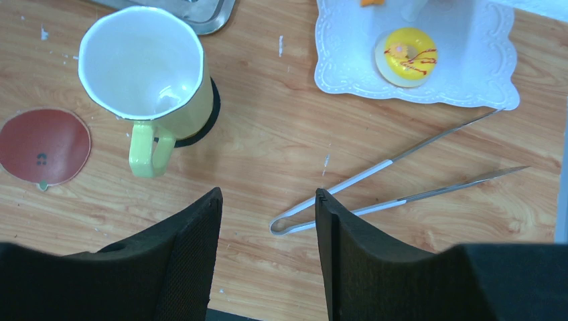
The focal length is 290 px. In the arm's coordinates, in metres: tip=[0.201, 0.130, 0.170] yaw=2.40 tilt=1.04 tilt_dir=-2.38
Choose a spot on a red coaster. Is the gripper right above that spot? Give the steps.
Red coaster: at (44, 136)
Going straight down, the gripper lands at: (258, 202)
Error right in the image ≈ -0.218 m
Error up in the image ≈ 0.063 m
Image right, in the arm's axes = (cos(yaw), sin(yaw)) = (cos(2.40), sin(2.40)) = (-0.737, 0.675)
Image up, in the arm's axes = (-sin(yaw), cos(yaw)) = (-0.675, -0.737)
Move = error right × image right + error up × image up = -0.218 × (-0.737, 0.675) + 0.063 × (-0.675, -0.737) = (0.118, -0.194) m
New position = tip + move = (0.201, 0.130) + (0.118, -0.194) = (0.319, -0.064) m
Length of the move = √(0.118² + (-0.194)²) = 0.227 m
Lined up (within 0.02 m)? 0.227 ≥ 0.02, so no
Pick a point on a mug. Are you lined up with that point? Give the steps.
Mug: at (143, 60)
Going straight down, the gripper lands at: (258, 202)
Error right in the image ≈ -0.103 m
Error up in the image ≈ 0.117 m
Image right, in the arm's axes = (cos(yaw), sin(yaw)) = (cos(2.40), sin(2.40)) = (-0.737, 0.675)
Image up, in the arm's axes = (-sin(yaw), cos(yaw)) = (-0.675, -0.737)
Move = error right × image right + error up × image up = -0.103 × (-0.737, 0.675) + 0.117 × (-0.675, -0.737) = (-0.003, -0.156) m
New position = tip + move = (0.201, 0.130) + (-0.003, -0.156) = (0.198, -0.026) m
Length of the move = √((-0.003)² + (-0.156)²) = 0.156 m
Lined up (within 0.02 m)? 0.156 ≥ 0.02, so no
